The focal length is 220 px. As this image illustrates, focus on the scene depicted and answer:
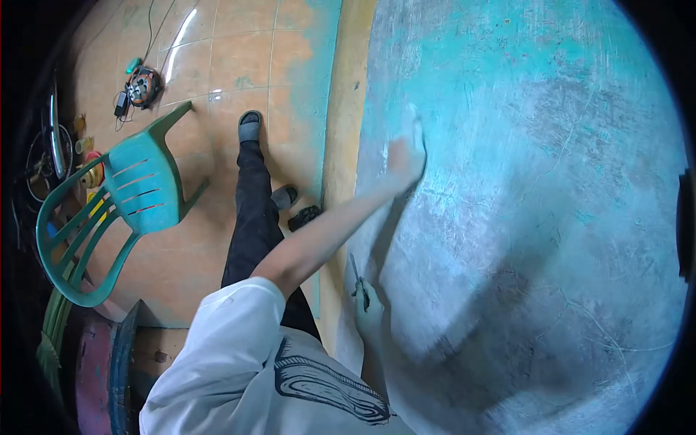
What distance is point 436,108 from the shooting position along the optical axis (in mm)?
344

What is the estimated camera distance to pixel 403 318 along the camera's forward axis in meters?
0.54

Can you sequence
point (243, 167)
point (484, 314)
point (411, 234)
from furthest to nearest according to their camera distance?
1. point (243, 167)
2. point (411, 234)
3. point (484, 314)

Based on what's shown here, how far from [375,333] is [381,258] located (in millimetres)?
230

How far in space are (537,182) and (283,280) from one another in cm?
35.4

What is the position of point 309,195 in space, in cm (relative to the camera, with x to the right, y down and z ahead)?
(-25.3, -17.5, 127.6)

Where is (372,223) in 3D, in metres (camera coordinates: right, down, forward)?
(0.057, -0.007, 0.674)

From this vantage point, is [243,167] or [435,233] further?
[243,167]

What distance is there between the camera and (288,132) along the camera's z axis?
1018mm

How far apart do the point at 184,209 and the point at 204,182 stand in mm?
335

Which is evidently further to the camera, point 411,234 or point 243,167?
point 243,167

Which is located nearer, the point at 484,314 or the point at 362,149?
the point at 484,314

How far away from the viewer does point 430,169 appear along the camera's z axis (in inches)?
15.54

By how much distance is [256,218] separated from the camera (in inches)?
22.11

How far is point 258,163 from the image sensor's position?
0.79 meters

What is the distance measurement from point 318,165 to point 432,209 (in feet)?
2.94

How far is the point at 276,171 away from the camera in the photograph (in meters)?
1.12

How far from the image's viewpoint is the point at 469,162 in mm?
298

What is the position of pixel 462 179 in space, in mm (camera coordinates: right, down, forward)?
(174, -74, 319)

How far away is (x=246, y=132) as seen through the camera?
89.8 cm

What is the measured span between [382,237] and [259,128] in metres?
0.77

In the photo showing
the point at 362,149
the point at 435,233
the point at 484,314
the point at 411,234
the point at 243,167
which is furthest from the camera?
the point at 243,167

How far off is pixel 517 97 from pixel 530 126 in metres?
0.04
